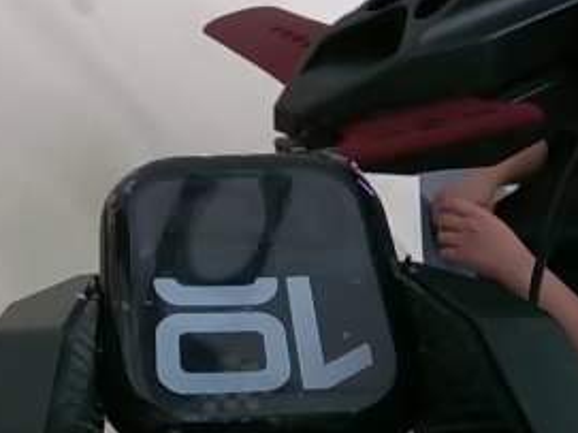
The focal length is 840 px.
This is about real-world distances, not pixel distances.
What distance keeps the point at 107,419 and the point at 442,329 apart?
0.04 meters

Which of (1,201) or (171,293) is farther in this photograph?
(1,201)

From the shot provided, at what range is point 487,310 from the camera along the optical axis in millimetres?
83

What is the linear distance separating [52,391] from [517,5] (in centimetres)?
8.5

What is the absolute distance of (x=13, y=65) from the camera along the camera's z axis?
0.27 m

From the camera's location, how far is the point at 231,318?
91 millimetres

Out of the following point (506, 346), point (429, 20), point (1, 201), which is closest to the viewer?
point (506, 346)

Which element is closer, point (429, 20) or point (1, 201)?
point (429, 20)

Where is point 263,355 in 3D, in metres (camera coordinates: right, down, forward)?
(-0.003, 0.014, 0.088)

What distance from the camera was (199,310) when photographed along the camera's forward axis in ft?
0.30

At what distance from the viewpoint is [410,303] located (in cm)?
9.5

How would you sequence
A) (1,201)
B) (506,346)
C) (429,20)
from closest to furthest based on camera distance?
(506,346)
(429,20)
(1,201)

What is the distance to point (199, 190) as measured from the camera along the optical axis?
0.10m

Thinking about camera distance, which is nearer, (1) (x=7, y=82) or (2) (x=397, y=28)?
(2) (x=397, y=28)

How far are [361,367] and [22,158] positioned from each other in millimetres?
180

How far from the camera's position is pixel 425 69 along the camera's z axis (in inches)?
4.53

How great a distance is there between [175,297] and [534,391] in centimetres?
3.9

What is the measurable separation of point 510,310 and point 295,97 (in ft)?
0.17

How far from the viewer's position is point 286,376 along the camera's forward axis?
87 millimetres

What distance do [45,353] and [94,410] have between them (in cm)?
1.1

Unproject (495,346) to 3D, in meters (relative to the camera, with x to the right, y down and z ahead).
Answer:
(0.018, 0.011, 0.076)

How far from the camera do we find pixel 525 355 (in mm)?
75

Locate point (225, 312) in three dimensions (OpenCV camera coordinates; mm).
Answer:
(-7, 10, 91)
